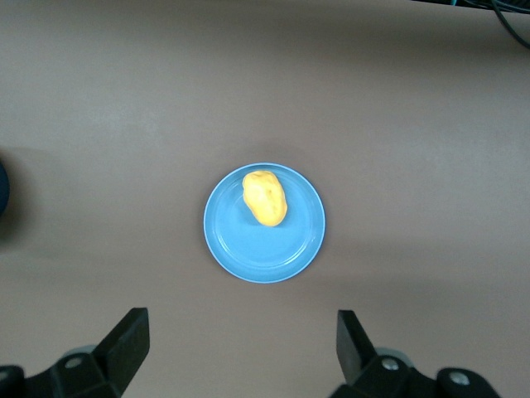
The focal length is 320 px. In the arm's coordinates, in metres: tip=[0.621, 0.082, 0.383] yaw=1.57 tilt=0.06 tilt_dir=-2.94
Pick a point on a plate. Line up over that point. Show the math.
Plate: pixel (258, 253)
Going straight down, the gripper lands at: (261, 223)
Offset right in the image ≈ -0.005 m
Offset up in the image ≈ -0.051 m
Image right, in the arm's axes = (cos(yaw), sin(yaw)) = (cos(1.57), sin(1.57)) = (0.001, 1.000)
Image up, in the arm's axes = (-sin(yaw), cos(yaw)) = (-1.000, 0.001)
Move = offset right × image right + offset up × image up = -0.005 × (0.001, 1.000) + (-0.051) × (-1.000, 0.001) = (0.051, -0.005) m
Goal = tip + move = (0.621, 0.082) + (0.051, -0.005) = (0.672, 0.077) m
Length of the move = √(0.051² + (-0.005)²) = 0.051 m
Lined up already (within 0.02 m)? 0.051 ≥ 0.02, so no
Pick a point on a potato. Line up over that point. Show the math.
Potato: pixel (263, 195)
Going straight down, the gripper lands at: (261, 223)
Offset right in the image ≈ 0.005 m
Offset up in the image ≈ 0.049 m
Image right, in the arm's axes = (cos(yaw), sin(yaw)) = (cos(1.57), sin(1.57)) = (0.001, 1.000)
Image up, in the arm's axes = (-sin(yaw), cos(yaw)) = (-1.000, 0.001)
Move = offset right × image right + offset up × image up = 0.005 × (0.001, 1.000) + 0.049 × (-1.000, 0.001) = (-0.049, 0.005) m
Goal = tip + move = (0.621, 0.082) + (-0.049, 0.005) = (0.572, 0.087) m
Length of the move = √((-0.049)² + 0.005²) = 0.049 m
Lined up already (within 0.02 m)? 0.049 ≥ 0.02, so no
